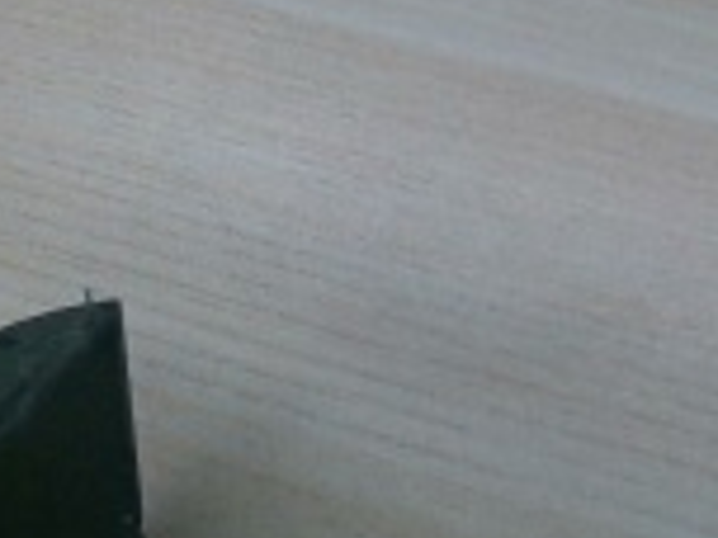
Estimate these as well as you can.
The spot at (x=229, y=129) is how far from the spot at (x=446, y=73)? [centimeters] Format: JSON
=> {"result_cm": 2.8}
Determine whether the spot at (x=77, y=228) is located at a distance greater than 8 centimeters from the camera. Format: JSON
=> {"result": true}
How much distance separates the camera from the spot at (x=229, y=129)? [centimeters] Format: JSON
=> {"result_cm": 12.8}
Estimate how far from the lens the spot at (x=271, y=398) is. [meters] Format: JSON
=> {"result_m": 0.109}
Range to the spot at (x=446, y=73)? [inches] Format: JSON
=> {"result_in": 5.1}
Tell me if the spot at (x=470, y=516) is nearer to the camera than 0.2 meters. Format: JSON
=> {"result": true}
